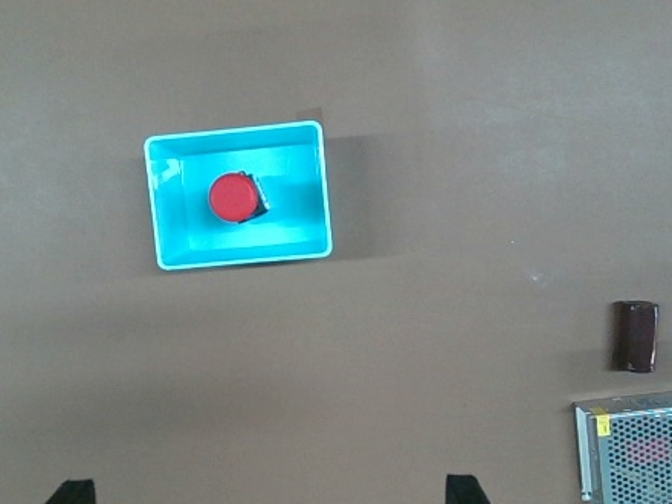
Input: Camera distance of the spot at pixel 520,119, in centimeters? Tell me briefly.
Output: The spot at pixel 520,119 appears at a camera distance of 53.9 cm.
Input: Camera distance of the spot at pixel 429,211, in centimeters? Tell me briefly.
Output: The spot at pixel 429,211 appears at a camera distance of 54.7 cm.
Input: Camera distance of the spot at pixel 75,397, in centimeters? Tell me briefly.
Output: The spot at pixel 75,397 appears at a camera distance of 56.4 cm.
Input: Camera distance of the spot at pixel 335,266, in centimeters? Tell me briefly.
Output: The spot at pixel 335,266 appears at a camera distance of 55.1 cm.
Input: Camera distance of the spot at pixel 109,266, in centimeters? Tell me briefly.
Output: The spot at pixel 109,266 appears at a camera distance of 55.3 cm.
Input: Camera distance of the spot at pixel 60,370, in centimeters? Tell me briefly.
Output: The spot at pixel 60,370 appears at a camera distance of 56.3 cm.
